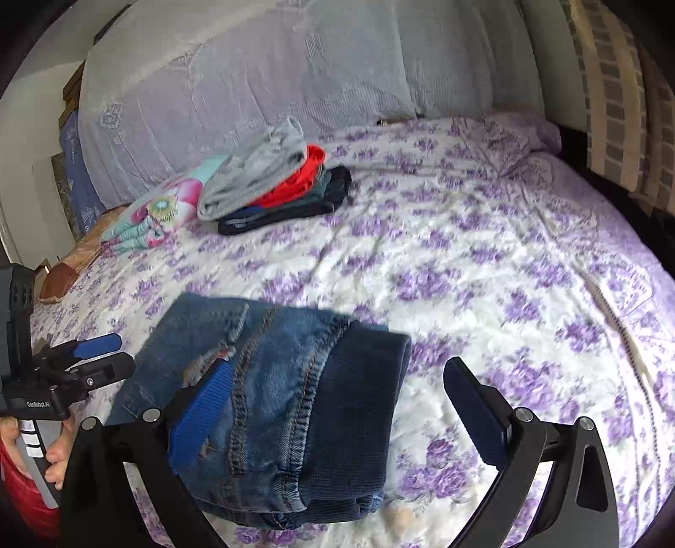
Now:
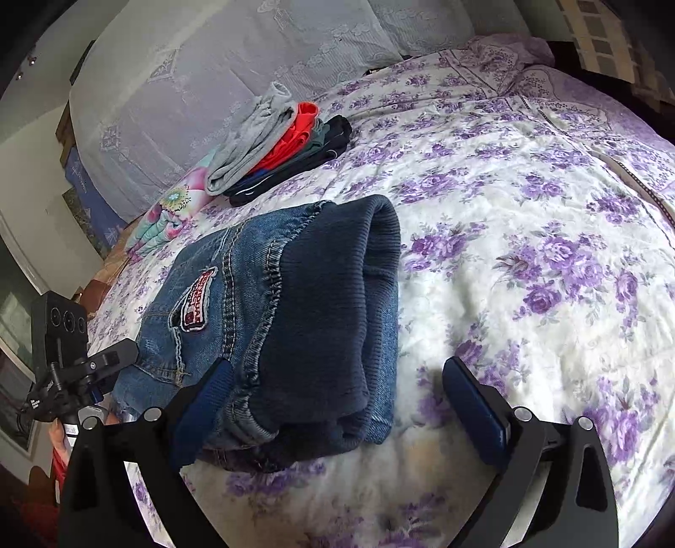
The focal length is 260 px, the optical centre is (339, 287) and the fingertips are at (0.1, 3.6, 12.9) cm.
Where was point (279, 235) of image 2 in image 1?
[314, 344]
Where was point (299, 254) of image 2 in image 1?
[335, 370]
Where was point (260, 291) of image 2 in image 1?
[289, 387]
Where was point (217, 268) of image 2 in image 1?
[235, 349]
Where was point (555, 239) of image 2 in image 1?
[522, 365]
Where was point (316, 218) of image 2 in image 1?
[346, 335]
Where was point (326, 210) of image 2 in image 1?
[356, 330]
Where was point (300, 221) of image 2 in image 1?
[330, 332]
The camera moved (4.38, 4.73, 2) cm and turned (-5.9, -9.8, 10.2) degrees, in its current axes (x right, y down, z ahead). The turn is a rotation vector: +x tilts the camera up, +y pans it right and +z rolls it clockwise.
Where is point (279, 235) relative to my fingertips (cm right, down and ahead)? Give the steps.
Match in image 1: (314, 344)
Lens distortion: small
Without the rotation = (314, 344) rotated by (5.9, 9.8, -10.2) degrees = (366, 316)
Shift in x = 366 - 279 = 87 px
Pixels from centre = 366 - 339 = 27 px
Depth = (focal length * move right - pixels from centre * move ahead) / shift = (260 * 4.38 - 27 * 2) / 87 = (1138.8 - 54) / 87 = 1084.8 / 87 = 12.5 cm
Right of the camera = (x - centre x) * depth / focal length = (279 - 339) * 12.5 / 260 = -2.9 cm
Down from the camera = (y - centre y) * depth / focal length = (235 - 287) * 12.5 / 260 = -2.5 cm
Offset = (right, down, depth) - fingertips = (-2.9, -2.5, 12.5) - (0.1, 3.6, 12.9) = (-3.0, -6.1, -0.4) cm
Between the fingers? no
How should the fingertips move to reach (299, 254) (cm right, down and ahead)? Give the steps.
Match in image 1: (335, 370)
Lens distortion: small
Without the rotation = (335, 370) rotated by (5.9, 9.8, -10.2) degrees = (391, 338)
Shift in x = 391 - 299 = 92 px
Pixels from centre = 391 - 339 = 52 px
Depth = (focal length * move right - pixels from centre * move ahead) / shift = (260 * 4.38 - 52 * 2) / 92 = (1138.8 - 104) / 92 = 1034.8 / 92 = 11.2 cm
Right of the camera = (x - centre x) * depth / focal length = (299 - 339) * 11.2 / 260 = -1.7 cm
Down from the camera = (y - centre y) * depth / focal length = (254 - 287) * 11.2 / 260 = -1.4 cm
Offset = (right, down, depth) - fingertips = (-1.7, -1.4, 11.2) - (0.1, 3.6, 12.9) = (-1.8, -5.0, -1.7) cm
Between the fingers? no
